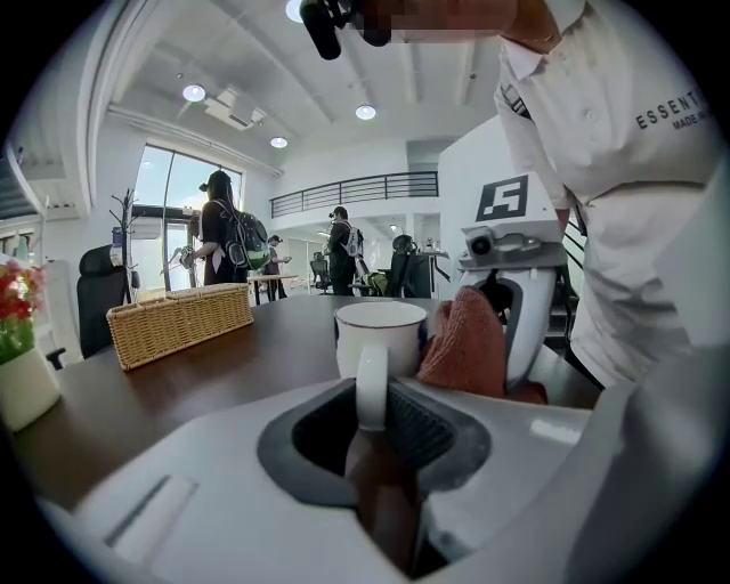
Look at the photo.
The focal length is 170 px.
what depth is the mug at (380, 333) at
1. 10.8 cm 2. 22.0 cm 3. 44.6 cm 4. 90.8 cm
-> 1
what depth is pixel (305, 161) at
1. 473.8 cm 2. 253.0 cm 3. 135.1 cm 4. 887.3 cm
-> 1
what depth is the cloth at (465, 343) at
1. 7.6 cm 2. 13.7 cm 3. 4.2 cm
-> 1
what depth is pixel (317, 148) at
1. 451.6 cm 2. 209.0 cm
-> 1
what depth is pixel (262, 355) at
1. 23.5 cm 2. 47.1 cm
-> 1
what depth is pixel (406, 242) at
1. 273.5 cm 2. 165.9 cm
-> 2
